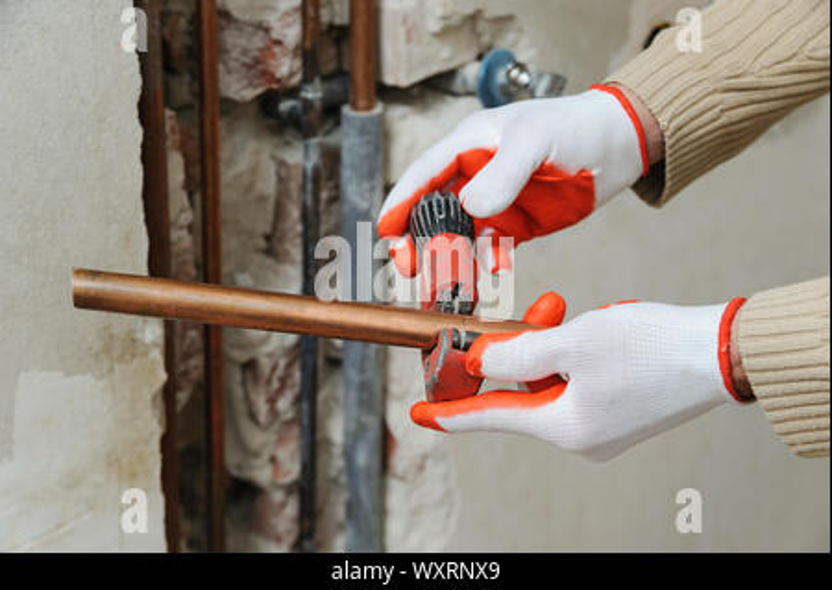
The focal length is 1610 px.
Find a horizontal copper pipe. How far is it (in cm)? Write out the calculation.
Position in the image: (272, 309)
Edges: (73, 287), (527, 328)
Size in the image = √((527 − 73)² + (328 − 287)²) = 456 px
True size ≈ 27.2 cm
Distance = focal length × true size ÷ size in the image = 1610 × 27.2 ÷ 456 = 96.0 cm
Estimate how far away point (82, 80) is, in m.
0.996
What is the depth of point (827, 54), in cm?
108.0
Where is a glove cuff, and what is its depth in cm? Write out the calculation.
Position in the image: (727, 348)
Edges: (729, 302), (736, 400)
Size in the image = √((736 − 729)² + (400 − 302)²) = 98 px
True size ≈ 5.8 cm
Distance = focal length × true size ÷ size in the image = 1610 × 5.8 ÷ 98 = 95.3 cm
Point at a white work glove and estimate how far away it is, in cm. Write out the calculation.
Position in the image: (599, 378)
Edges: (411, 415), (725, 352)
Size in the image = √((725 − 411)² + (415 − 352)²) = 320 px
True size ≈ 19.2 cm
Distance = focal length × true size ÷ size in the image = 1610 × 19.2 ÷ 320 = 96.6 cm
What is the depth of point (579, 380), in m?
0.968
